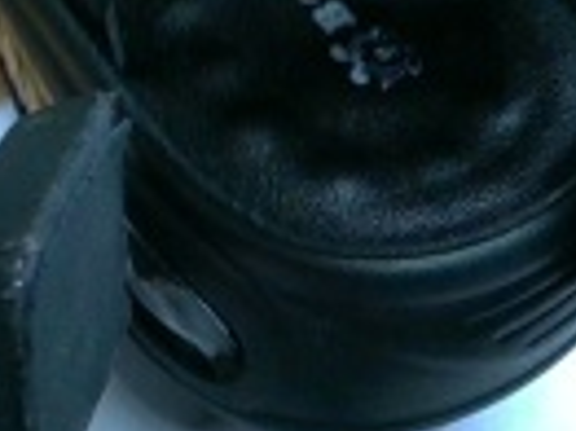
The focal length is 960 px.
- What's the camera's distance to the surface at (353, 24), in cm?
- 10.7 centimetres, roughly.
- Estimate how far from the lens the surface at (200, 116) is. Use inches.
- 3.9 inches.
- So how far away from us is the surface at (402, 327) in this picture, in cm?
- Around 9.0 centimetres.
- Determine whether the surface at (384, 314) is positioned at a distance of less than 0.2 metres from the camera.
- Yes.
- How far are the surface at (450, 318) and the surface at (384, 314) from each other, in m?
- I get 0.006 metres.
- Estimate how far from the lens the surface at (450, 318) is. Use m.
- The surface at (450, 318) sits about 0.090 metres away.
